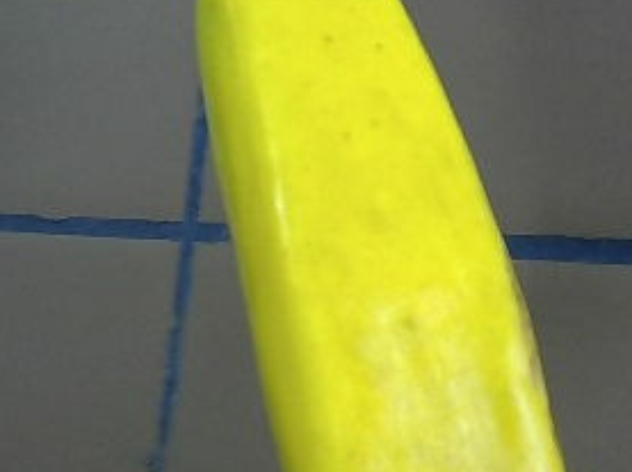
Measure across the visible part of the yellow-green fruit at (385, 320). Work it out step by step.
Physical size ≈ 3.4 cm
Edge pixels: (255, 347), (519, 294)
Apparent size = √((519 - 255)² + (347 - 294)²) = 269 px
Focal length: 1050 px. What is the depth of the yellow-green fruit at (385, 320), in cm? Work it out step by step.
Depth = focal length × physical size / apparent size = 1050 × 3.4 / 269 = 13.3 cm
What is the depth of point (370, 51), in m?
0.14
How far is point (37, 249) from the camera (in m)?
0.57
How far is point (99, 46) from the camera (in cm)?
57.8
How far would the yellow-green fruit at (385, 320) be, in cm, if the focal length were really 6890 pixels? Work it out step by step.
Depth = focal length × physical size / apparent size = 6890 × 3.4 / 269 = 87.1 cm
